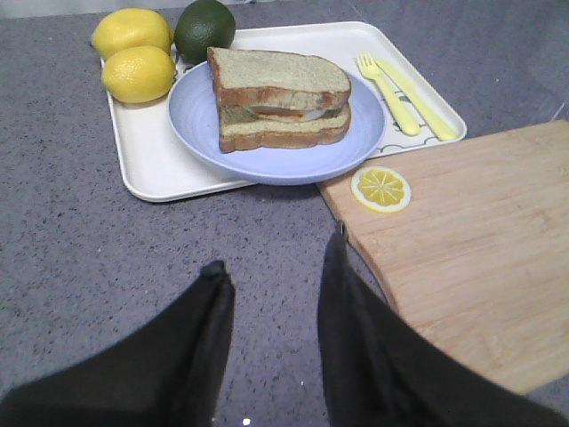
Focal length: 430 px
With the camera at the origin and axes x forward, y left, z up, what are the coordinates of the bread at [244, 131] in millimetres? (424, 40, 61)
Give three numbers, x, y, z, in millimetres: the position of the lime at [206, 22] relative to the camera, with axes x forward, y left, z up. (504, 90, 197)
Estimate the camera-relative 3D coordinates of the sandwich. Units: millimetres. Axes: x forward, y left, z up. (408, 2, 88)
